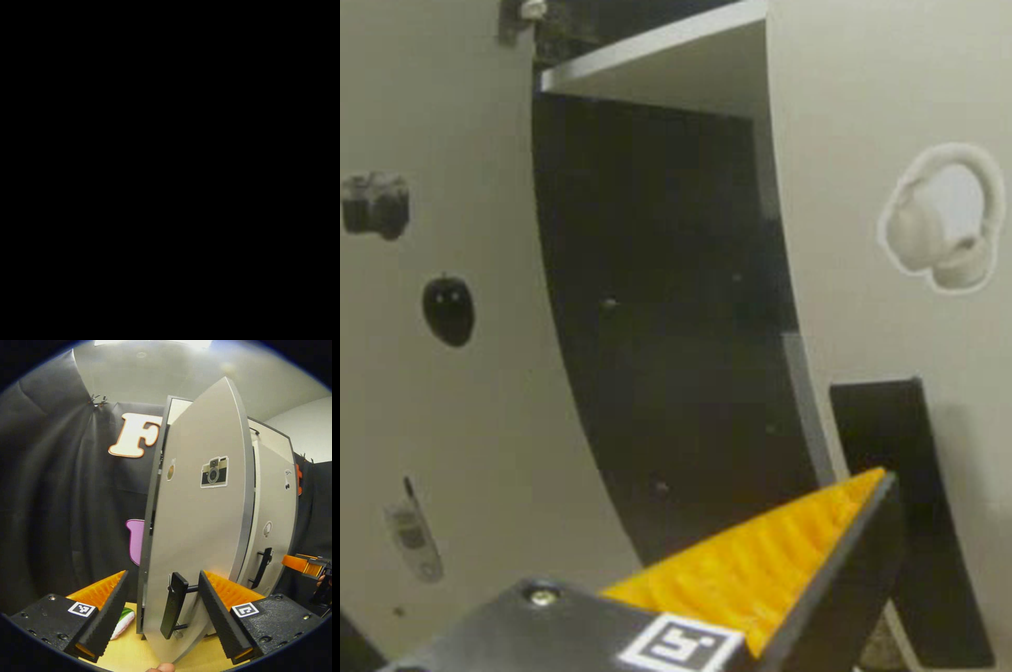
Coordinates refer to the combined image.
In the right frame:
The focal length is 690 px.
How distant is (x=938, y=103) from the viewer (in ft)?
0.732

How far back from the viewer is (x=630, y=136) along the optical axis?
0.507 m

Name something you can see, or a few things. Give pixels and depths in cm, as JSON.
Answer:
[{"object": "shelf", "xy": [660, 59], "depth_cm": 39.7}]

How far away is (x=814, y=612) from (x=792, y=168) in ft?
0.686

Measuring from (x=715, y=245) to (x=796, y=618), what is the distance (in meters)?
0.498

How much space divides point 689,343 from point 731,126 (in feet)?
0.733

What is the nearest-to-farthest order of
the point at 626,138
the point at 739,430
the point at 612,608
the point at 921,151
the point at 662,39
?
the point at 612,608, the point at 921,151, the point at 662,39, the point at 626,138, the point at 739,430

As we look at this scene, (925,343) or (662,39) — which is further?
(662,39)

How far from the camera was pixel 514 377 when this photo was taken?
0.425 metres

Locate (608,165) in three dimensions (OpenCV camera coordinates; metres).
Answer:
(-0.056, -0.133, 0.493)

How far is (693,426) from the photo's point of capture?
1.826ft

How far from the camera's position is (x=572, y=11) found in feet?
1.456

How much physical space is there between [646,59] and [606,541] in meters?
0.349

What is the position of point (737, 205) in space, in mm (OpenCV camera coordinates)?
(55, -132, 607)

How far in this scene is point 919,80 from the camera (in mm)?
226

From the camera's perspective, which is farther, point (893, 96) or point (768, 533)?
point (893, 96)

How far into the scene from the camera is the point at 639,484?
501 millimetres

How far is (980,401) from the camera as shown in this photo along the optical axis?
243 millimetres
